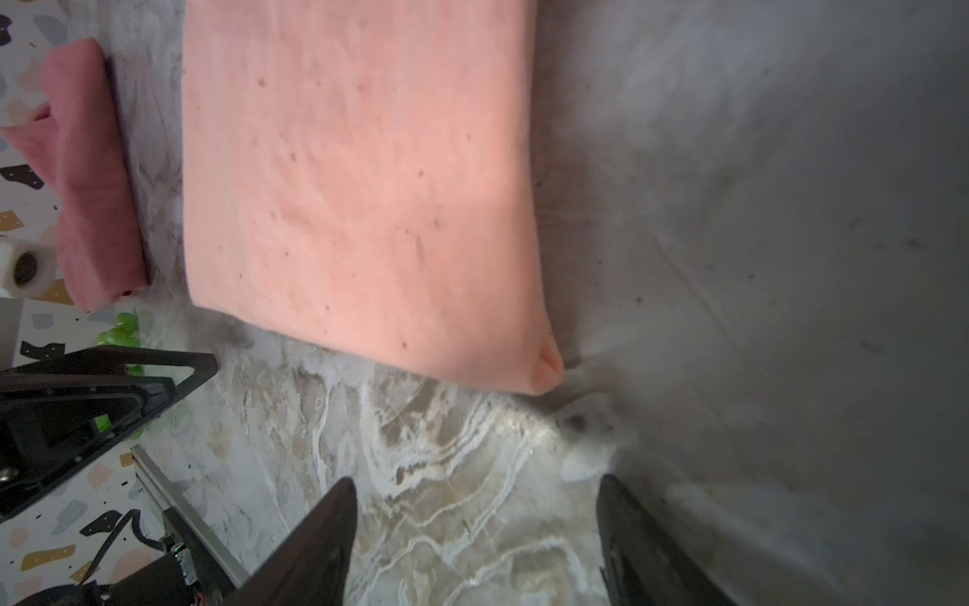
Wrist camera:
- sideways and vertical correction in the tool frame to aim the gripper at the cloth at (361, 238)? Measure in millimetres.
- left 35 millimetres, up 55 millimetres
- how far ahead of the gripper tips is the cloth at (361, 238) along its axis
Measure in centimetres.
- 4.4 centimetres
